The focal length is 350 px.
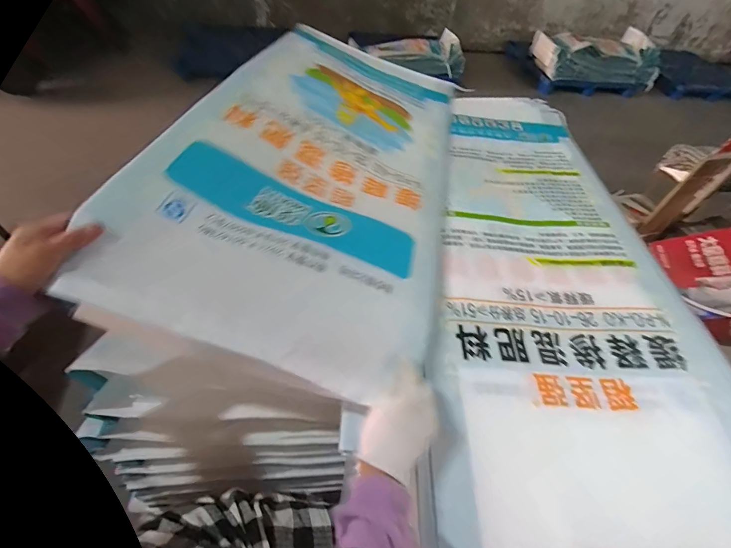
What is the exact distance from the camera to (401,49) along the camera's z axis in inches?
95.07

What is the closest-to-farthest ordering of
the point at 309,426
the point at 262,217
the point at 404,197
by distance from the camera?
the point at 262,217
the point at 309,426
the point at 404,197

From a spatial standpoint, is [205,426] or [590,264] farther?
[590,264]

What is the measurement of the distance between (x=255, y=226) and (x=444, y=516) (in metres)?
0.416

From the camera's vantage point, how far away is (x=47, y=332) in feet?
1.538

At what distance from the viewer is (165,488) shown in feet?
1.961

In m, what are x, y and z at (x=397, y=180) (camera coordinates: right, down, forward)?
(0.060, -0.177, 0.658)

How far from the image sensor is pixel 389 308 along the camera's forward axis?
476 millimetres

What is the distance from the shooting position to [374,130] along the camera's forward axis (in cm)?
71.5

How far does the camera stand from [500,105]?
3.169 feet

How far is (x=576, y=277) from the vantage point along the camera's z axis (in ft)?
1.992

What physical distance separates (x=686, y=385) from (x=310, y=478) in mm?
604

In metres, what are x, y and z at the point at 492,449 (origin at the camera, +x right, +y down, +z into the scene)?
(0.156, 0.215, 0.426)

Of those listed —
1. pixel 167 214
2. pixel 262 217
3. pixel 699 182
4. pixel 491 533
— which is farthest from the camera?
pixel 699 182

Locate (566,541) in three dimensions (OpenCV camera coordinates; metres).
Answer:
(0.220, 0.292, 0.379)

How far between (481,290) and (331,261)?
26.1 cm

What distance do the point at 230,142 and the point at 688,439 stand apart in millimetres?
758

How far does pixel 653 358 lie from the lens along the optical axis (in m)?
0.517

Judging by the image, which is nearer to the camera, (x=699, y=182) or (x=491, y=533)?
(x=491, y=533)

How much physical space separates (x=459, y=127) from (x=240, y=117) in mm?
543

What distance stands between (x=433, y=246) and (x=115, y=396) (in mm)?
542

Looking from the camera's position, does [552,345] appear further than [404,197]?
No

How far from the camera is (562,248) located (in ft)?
2.134
